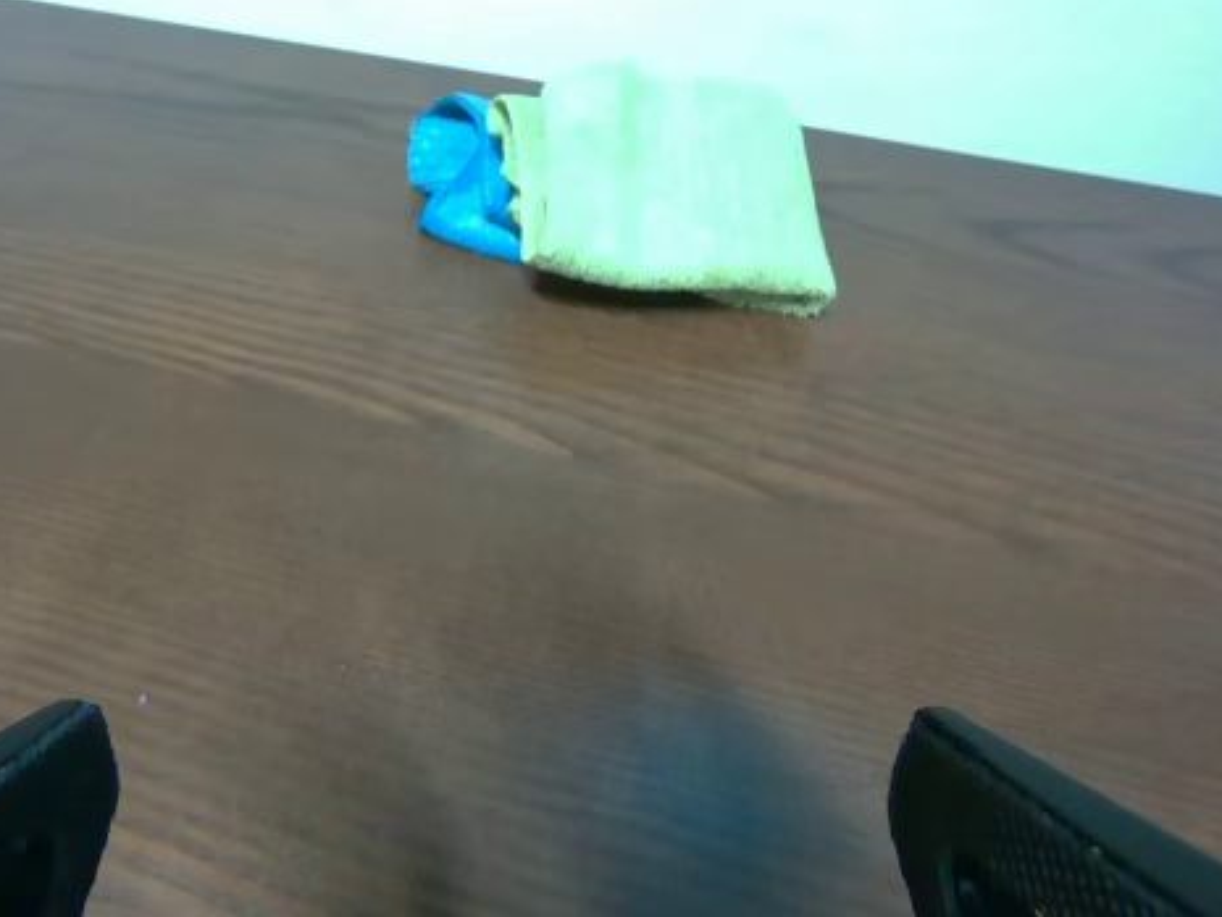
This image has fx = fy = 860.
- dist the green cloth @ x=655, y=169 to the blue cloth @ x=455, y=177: 10.1 cm
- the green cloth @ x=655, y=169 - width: 14.2 cm
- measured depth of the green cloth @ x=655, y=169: 38.1 cm
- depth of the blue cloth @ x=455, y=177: 42.4 cm
